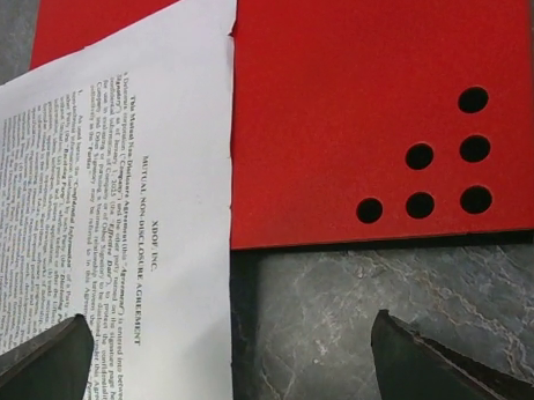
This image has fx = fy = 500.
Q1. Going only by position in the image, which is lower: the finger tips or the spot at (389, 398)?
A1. the spot at (389, 398)

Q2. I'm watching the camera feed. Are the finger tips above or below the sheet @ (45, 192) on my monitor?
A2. below

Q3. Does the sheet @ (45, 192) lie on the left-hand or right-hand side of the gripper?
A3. left

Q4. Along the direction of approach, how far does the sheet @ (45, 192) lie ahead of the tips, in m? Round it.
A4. 0.10

